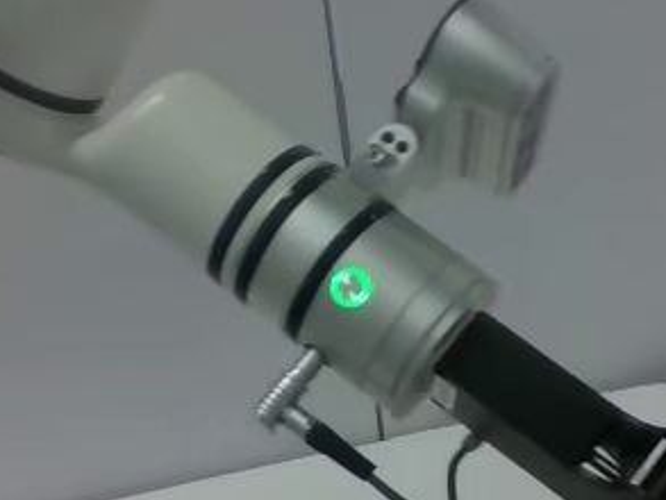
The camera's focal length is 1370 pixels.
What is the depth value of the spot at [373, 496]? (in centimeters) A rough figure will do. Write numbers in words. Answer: Seventy-six centimetres
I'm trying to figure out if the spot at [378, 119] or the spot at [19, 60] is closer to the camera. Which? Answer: The spot at [19, 60]
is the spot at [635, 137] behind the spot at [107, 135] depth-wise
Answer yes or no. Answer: Yes
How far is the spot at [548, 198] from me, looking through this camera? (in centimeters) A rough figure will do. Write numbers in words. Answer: Eighty-eight centimetres
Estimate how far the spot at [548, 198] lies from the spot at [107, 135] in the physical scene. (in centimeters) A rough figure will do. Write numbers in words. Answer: Forty-four centimetres
